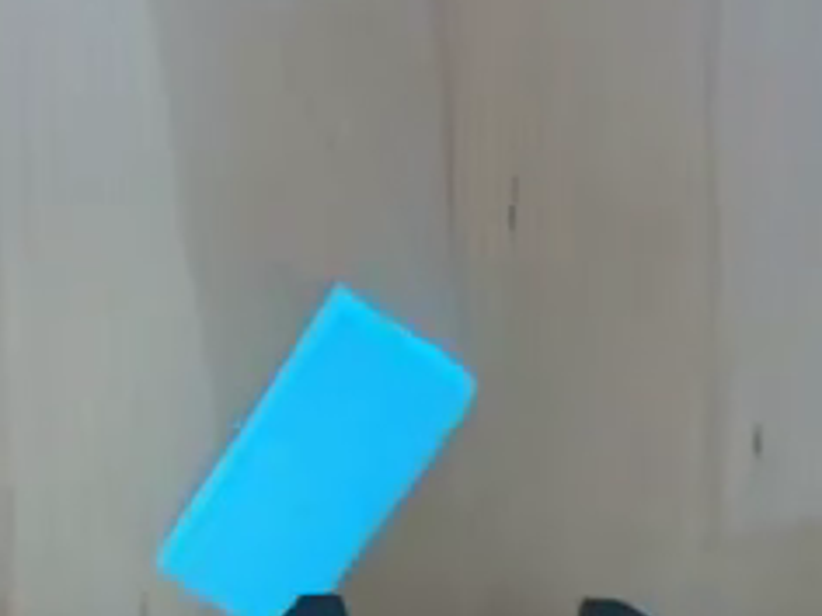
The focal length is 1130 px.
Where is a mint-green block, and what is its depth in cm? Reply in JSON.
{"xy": [315, 461], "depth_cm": 20.8}
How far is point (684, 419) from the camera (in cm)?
21.5
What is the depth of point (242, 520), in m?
0.211
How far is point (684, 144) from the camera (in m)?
0.198
